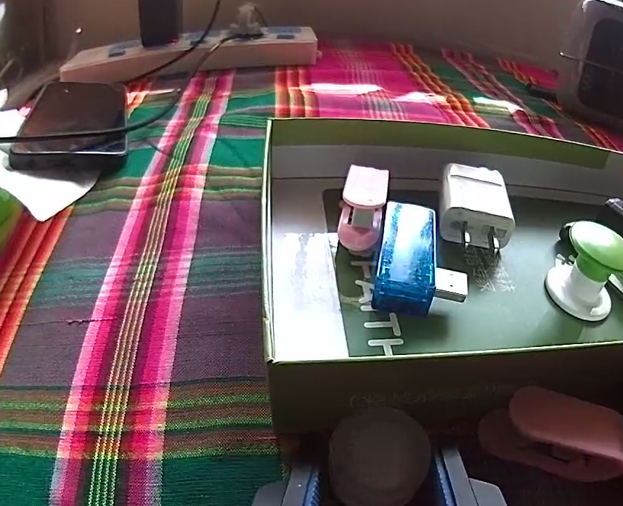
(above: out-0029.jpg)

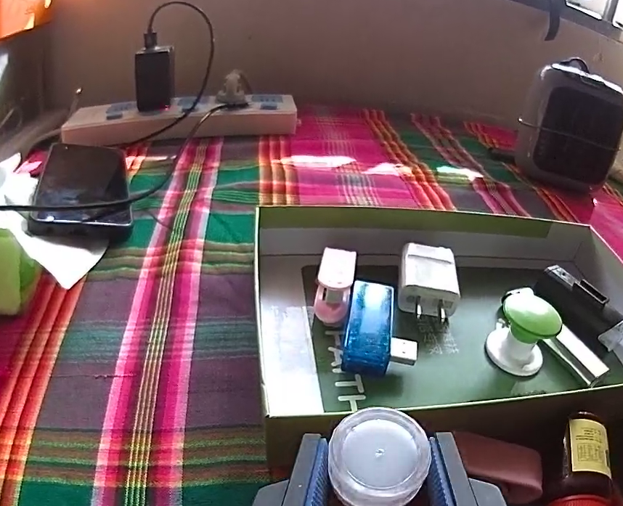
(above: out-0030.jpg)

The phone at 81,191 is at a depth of 12.0 inches.
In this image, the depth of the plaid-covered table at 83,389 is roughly 7.5 inches.
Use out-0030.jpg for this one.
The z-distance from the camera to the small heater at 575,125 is 15.9 inches.
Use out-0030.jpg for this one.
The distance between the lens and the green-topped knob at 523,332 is 7.8 inches.
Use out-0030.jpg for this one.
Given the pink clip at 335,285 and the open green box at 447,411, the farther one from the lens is the pink clip.
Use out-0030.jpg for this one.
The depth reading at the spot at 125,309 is 9.3 inches.
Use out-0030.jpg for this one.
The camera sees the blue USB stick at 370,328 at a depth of 8.3 inches.
